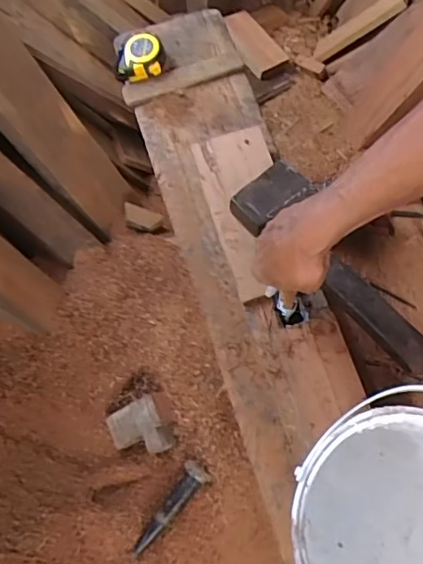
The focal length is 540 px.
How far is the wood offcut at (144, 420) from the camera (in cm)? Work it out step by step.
Edges: (106, 423), (173, 423)
True span ~ 11.2 cm
Span in pixels = 173 - 106 = 67 px
Distance = focal length * true span / span in pixels = 540 * 11.2 / 67 = 90.3 cm
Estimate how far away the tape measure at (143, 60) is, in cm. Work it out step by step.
Edges: (140, 31), (140, 81)
True span ~ 8.0 cm
Span in pixels = 81 - 31 = 50 px
Distance = focal length * true span / span in pixels = 540 * 8.0 / 50 = 86.4 cm
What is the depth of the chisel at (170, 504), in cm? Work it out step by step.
Edges: (207, 470), (133, 550)
True span ~ 17.2 cm
Span in pixels = sqrt((207 - 133)**2 + (550 - 470)**2) = 109 px
Distance = focal length * true span / span in pixels = 540 * 17.2 / 109 = 85.2 cm
